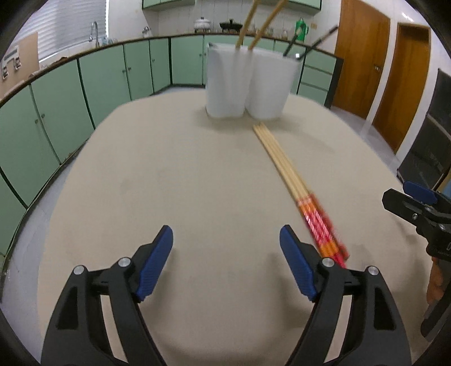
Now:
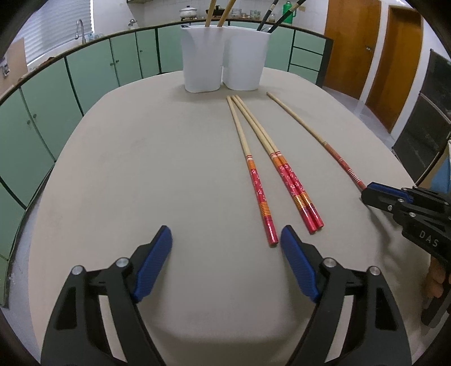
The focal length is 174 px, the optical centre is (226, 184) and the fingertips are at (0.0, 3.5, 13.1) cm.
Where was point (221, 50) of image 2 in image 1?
[249, 76]
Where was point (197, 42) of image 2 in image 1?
[226, 66]
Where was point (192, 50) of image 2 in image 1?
[219, 74]
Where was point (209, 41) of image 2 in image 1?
[238, 67]
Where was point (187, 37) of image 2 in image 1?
[217, 59]
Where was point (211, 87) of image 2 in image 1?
[235, 113]
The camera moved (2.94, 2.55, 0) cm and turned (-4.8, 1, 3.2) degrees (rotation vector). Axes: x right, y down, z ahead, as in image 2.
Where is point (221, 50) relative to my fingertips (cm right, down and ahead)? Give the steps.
Same point in image 1: (249, 76)
Lens distortion: too large to triangulate
Estimated depth ≈ 21.8 cm
Right of the camera ≈ -0.9 cm
Down from the camera ≈ -21.6 cm
From the fingertips = (right, down, depth) − fingertips = (-0.9, -21.6, 21.8) − (0.0, 3.5, 13.1) = (-0.9, -25.1, 8.7) cm
Is that point where the fingertips would close? no
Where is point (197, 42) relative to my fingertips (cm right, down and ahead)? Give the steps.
Same point in image 1: (226, 66)
Lens distortion: too large to triangulate
Estimated depth ≈ 19.4 cm
Right of the camera ≈ -4.4 cm
Down from the camera ≈ -21.6 cm
From the fingertips = (right, down, depth) − fingertips = (-4.4, -21.6, 19.4) − (0.0, 3.5, 13.1) = (-4.4, -25.1, 6.3) cm
Is that point where the fingertips would close? no
